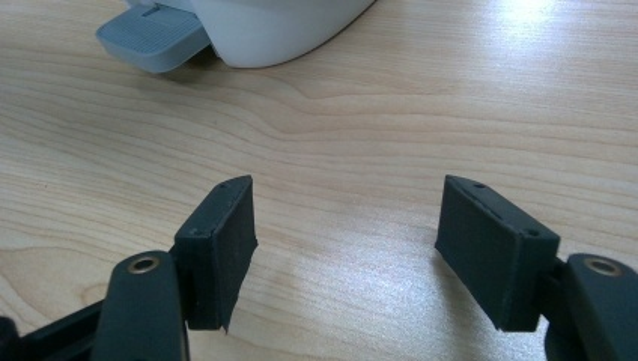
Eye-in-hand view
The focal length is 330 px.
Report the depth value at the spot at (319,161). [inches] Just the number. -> 5.6
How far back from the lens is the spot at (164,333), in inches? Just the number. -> 2.0
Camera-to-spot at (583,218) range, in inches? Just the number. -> 4.3
